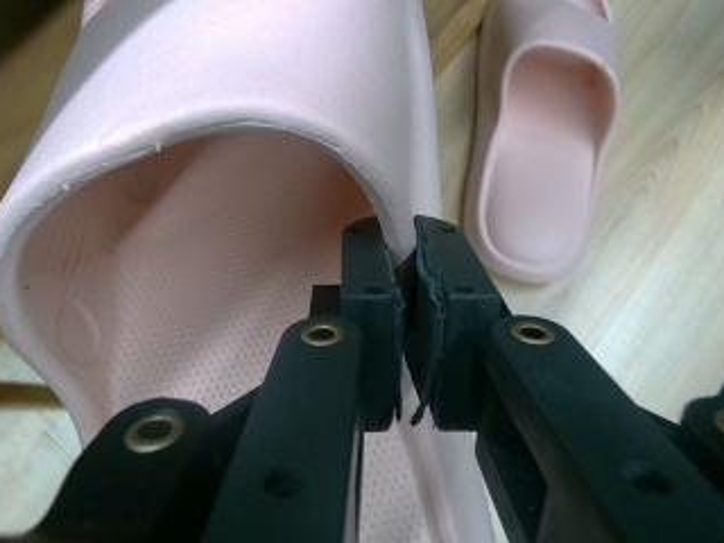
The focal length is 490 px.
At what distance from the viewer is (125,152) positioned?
8.9 cm

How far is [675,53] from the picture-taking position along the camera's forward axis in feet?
1.333

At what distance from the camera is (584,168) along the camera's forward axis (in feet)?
1.152

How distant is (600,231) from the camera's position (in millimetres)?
368

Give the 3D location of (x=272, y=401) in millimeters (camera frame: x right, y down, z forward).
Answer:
(-12, 17, 64)

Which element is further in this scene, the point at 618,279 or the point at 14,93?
the point at 14,93

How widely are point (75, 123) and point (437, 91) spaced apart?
350 mm

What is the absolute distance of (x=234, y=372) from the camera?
168mm

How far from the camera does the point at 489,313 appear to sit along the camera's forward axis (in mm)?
84

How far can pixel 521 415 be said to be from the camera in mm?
67

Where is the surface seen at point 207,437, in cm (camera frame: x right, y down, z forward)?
(-2.0, 2.1, 6.2)

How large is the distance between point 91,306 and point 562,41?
1.024 ft

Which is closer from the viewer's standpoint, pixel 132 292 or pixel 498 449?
pixel 498 449

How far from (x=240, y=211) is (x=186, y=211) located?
0.77 inches

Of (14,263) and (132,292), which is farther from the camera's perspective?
(132,292)

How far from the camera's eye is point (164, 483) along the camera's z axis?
0.054m

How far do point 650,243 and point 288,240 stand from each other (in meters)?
0.303
